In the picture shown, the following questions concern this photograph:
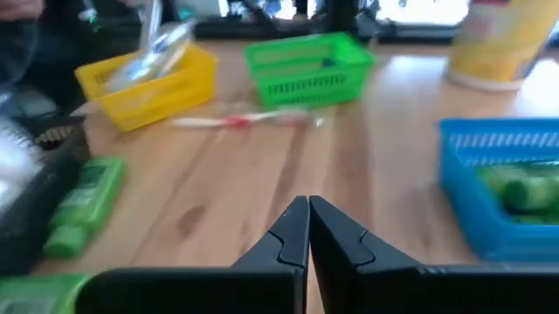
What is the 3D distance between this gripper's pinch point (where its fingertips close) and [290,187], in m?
0.154

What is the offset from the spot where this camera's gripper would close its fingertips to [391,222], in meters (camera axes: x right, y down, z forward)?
(0.076, 0.035, 0.119)

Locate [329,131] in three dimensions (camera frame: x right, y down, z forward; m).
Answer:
(0.052, -0.030, 0.328)

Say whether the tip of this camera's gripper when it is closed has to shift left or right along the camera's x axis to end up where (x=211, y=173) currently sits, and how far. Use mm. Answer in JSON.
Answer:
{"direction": "left", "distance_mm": 83}

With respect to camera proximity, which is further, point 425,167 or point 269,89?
point 269,89

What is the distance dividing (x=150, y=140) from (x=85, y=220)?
13.1cm

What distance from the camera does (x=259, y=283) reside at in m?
0.034

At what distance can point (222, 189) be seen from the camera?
0.264 meters

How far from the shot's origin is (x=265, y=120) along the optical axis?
0.346 m

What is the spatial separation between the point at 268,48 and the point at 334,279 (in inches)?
15.01

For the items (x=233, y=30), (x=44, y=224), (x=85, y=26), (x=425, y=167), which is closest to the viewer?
(x=44, y=224)

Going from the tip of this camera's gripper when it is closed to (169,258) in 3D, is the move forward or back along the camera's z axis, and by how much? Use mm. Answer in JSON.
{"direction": "forward", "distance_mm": 102}

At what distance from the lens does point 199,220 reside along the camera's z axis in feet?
0.781

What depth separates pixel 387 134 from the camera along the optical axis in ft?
1.047

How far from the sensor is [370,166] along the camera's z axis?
0.917 ft

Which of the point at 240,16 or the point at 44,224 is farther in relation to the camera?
the point at 240,16

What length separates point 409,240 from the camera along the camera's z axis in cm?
21.5

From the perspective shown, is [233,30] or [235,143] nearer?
[235,143]

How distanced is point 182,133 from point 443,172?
28.1 cm

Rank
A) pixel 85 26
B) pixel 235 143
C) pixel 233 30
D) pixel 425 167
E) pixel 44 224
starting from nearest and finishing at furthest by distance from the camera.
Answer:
pixel 44 224
pixel 425 167
pixel 235 143
pixel 233 30
pixel 85 26

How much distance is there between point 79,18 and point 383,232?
0.782 m

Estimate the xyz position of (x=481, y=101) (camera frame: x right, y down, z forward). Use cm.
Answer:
(25.5, -7.2, 36.3)

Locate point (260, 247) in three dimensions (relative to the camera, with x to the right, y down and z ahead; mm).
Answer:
(-6, 21, 66)

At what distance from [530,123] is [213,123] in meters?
0.315

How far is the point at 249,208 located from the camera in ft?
0.804

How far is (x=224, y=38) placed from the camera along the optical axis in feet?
1.941

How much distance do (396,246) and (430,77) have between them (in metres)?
0.312
